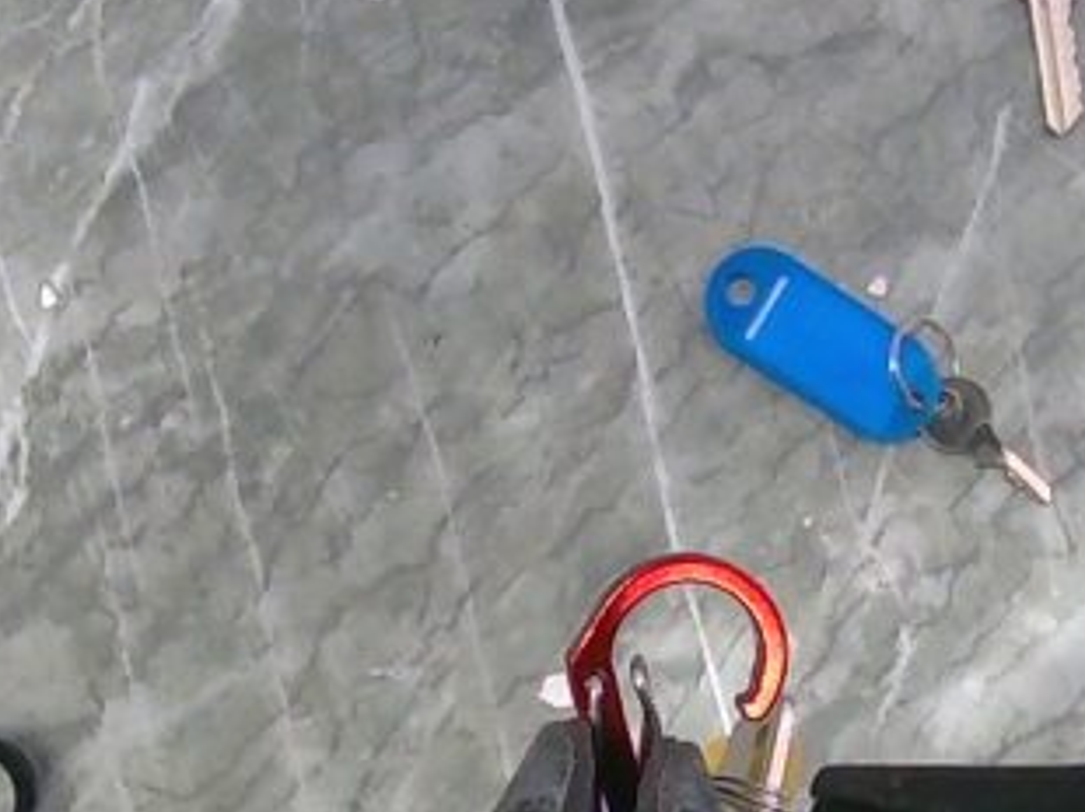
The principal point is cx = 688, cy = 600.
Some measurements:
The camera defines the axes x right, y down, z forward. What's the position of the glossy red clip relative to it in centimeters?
[-0.2, 1.3, 25.1]
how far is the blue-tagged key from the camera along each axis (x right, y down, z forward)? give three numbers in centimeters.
[2.4, -4.8, 25.6]
